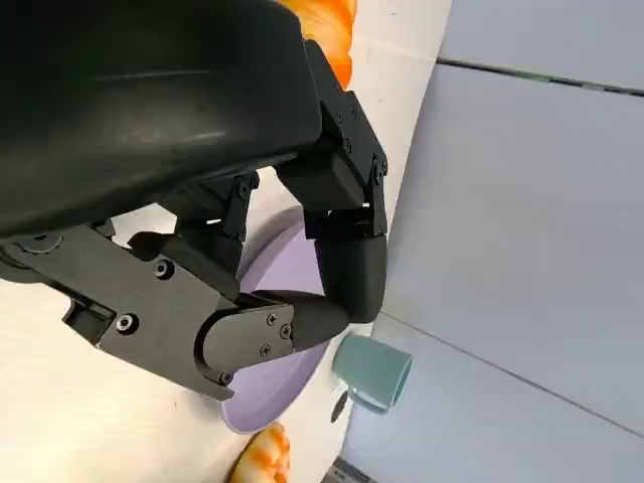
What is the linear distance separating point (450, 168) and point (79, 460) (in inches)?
19.42

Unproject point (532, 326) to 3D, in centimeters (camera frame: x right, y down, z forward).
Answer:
(27.2, 11.1, 52.2)

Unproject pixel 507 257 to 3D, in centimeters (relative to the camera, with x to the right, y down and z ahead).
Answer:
(23.7, 1.8, 52.0)

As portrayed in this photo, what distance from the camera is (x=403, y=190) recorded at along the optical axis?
0.586m

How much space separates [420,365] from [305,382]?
30.2 centimetres

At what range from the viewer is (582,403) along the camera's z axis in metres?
0.509

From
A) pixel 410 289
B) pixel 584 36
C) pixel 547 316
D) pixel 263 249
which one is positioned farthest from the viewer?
pixel 410 289

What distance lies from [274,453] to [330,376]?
0.179 m

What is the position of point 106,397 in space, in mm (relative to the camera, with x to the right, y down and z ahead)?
(-119, 84, 211)

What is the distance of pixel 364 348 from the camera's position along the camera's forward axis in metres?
0.539

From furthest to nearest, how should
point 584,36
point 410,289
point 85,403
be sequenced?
point 410,289 > point 584,36 > point 85,403

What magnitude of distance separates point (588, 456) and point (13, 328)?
2.121ft

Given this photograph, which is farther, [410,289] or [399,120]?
[410,289]

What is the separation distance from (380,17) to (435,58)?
0.627ft

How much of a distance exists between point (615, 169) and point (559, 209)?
2.72 inches

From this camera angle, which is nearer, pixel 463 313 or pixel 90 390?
pixel 90 390

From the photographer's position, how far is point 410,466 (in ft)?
2.328

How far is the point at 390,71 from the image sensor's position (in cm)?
40.7

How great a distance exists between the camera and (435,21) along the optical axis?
0.465 metres

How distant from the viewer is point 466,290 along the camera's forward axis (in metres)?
0.565

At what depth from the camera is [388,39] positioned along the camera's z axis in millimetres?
378

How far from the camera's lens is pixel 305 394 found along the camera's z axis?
500 mm
